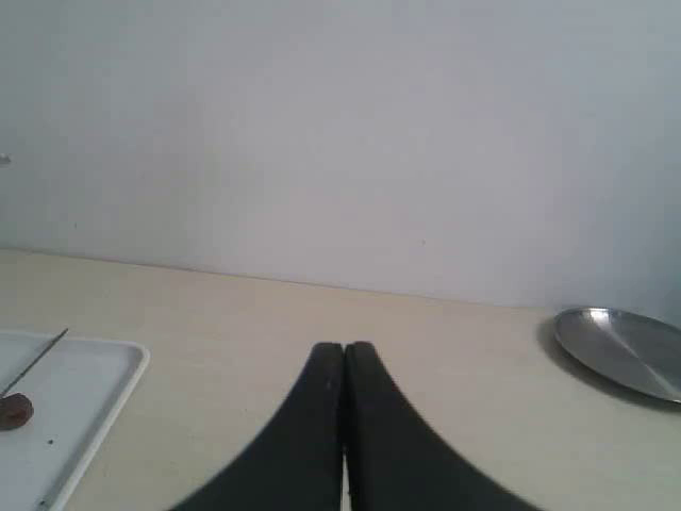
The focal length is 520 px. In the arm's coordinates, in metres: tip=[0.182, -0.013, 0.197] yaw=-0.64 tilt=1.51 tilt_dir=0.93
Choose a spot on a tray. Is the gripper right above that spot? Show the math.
Tray: pixel (79, 388)
Where the gripper would land: below the image
Error right in the image: about -0.192 m
Error up in the image: about 0.262 m
Image right, in the arm's axes = (cos(yaw), sin(yaw)) = (cos(-0.64), sin(-0.64)) = (0.802, -0.597)
Image up, in the arm's axes = (-sin(yaw), cos(yaw)) = (0.597, 0.802)
Move = error right * image right + error up * image up = -0.192 * (0.802, -0.597) + 0.262 * (0.597, 0.802) = (0.002, 0.325) m
Target = tip + move = (0.182, -0.013) + (0.002, 0.325) = (0.184, 0.312) m
Length of the move = sqrt(0.002^2 + 0.325^2) = 0.325 m
Lined up (within 0.02 m)? 0.325 >= 0.02, so no
